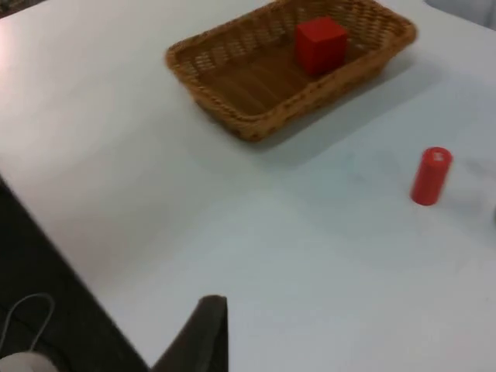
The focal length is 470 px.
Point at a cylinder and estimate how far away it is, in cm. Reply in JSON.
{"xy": [432, 175], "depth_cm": 46.2}
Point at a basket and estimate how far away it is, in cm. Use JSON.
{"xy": [233, 116], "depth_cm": 52.4}
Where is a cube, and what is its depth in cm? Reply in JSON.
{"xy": [319, 46], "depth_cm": 60.3}
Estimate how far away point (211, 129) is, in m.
0.60
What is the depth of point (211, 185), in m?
0.53
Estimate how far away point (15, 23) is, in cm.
80.7
